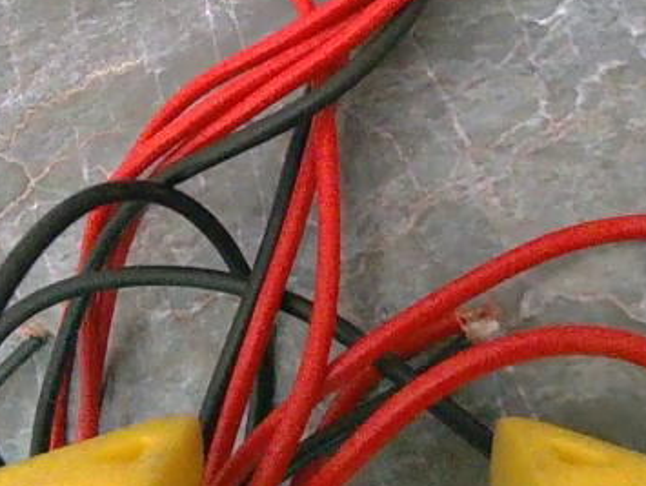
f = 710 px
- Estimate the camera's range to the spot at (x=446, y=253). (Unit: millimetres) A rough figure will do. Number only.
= 108
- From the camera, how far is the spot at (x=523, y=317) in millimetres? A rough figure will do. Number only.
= 101
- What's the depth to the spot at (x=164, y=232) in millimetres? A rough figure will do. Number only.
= 137
